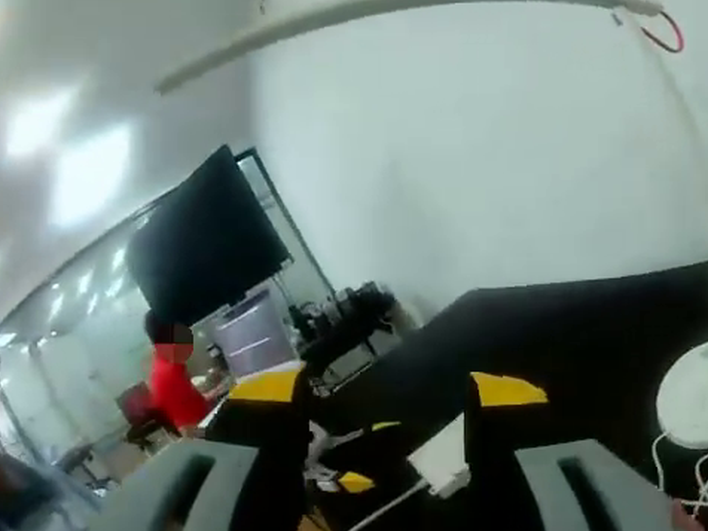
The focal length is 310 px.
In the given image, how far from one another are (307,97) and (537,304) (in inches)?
48.51

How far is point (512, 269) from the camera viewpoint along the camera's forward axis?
781 millimetres

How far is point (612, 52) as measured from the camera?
27.5 cm

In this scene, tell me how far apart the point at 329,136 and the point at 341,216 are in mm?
491

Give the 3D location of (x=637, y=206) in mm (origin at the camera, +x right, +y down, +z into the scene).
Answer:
(502, -92, 384)

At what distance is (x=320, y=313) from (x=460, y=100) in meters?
1.240

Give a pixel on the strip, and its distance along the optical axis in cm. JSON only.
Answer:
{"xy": [443, 461], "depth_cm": 34.6}

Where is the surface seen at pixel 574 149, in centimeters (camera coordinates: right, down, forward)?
(40.5, -20.7, 44.6)

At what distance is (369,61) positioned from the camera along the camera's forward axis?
0.791 meters

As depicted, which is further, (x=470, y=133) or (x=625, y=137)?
(x=470, y=133)

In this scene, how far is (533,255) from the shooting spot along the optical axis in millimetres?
686

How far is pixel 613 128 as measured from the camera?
354 millimetres

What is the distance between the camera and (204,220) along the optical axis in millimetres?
810

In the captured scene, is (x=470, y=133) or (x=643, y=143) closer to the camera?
(x=643, y=143)

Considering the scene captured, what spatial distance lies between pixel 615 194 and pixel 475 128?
349mm

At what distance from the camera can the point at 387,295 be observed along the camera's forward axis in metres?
1.647

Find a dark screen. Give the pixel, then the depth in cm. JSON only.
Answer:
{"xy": [206, 252], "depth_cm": 84.3}

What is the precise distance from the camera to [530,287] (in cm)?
72.5

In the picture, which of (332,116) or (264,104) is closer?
(332,116)
